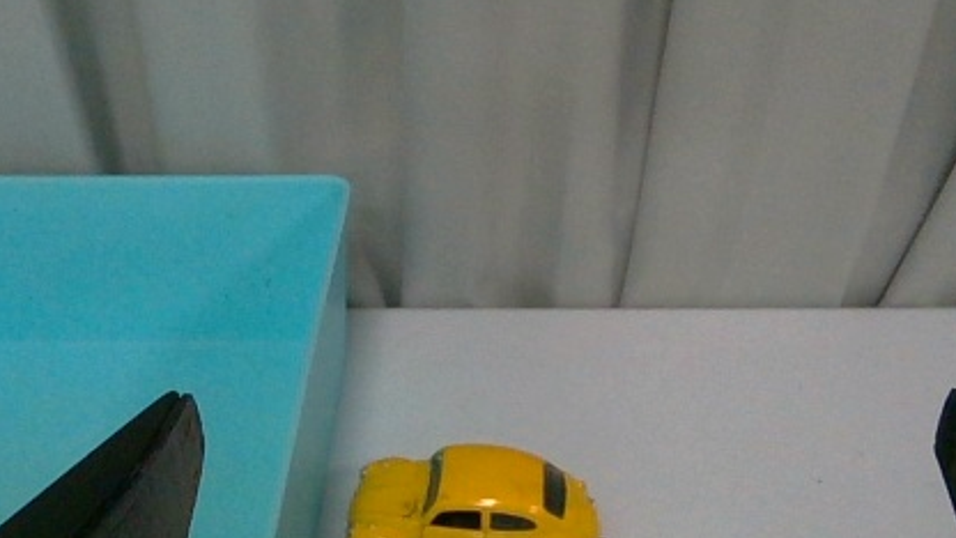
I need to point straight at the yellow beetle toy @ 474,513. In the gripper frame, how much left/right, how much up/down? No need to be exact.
1 centimeter left, then 22 centimeters down.
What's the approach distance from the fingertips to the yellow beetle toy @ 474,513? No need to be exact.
About 18 centimeters.
